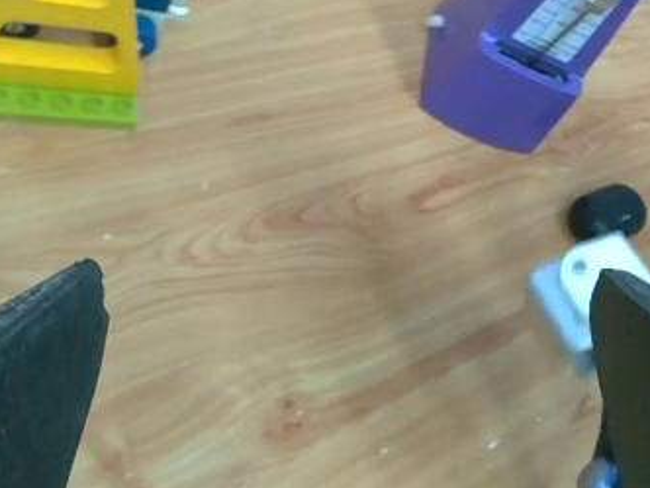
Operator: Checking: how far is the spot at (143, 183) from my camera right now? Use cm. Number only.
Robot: 46.4
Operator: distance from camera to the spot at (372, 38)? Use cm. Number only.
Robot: 57.8
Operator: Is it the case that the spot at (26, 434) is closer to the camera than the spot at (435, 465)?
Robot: Yep
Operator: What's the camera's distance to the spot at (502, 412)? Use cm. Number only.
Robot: 49.7
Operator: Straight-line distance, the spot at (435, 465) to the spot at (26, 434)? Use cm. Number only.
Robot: 37.8
